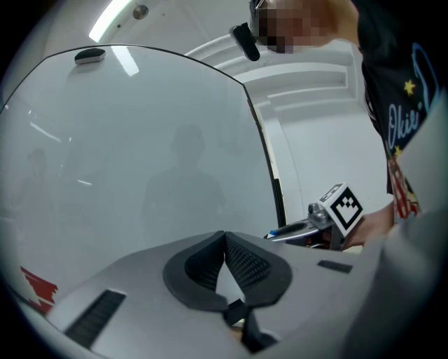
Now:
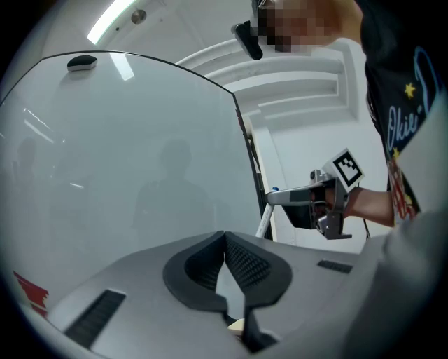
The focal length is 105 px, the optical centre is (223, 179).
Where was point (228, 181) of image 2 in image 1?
[244, 169]
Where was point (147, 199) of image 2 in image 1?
[166, 185]
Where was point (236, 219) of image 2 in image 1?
[252, 207]
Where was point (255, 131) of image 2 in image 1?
[265, 122]
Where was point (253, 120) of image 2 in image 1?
[262, 111]
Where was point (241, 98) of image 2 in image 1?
[250, 89]
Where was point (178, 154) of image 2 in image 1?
[196, 141]
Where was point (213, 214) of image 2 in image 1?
[230, 201]
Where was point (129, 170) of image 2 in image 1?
[147, 155]
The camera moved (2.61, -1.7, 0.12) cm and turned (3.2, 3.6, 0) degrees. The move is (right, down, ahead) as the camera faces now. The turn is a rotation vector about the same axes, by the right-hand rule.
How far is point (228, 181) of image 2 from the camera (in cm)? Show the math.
Match in image 1: (244, 169)
Lens distortion: small
Corrected for the turn = (244, 169) rotated by (-3.2, -3.6, 0) degrees = (237, 175)
Parallax in x = 237 − 228 = 9 px, too small to triangulate
Depth ≈ 30.0 cm
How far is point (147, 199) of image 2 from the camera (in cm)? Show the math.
Match in image 1: (166, 185)
Lens distortion: too large to triangulate
Depth ≈ 16.8 cm
